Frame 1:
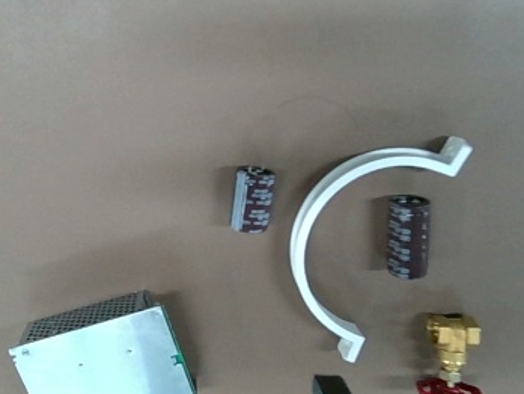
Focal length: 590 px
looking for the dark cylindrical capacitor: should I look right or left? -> right
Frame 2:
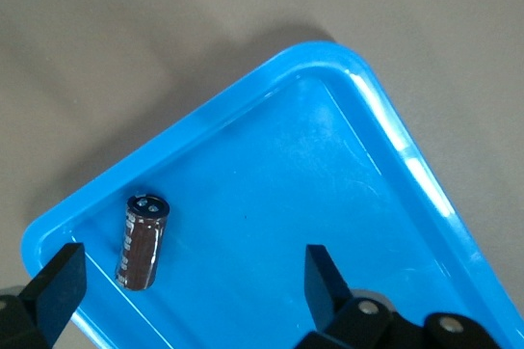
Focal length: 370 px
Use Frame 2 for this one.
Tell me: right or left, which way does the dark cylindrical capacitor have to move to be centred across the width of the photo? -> right
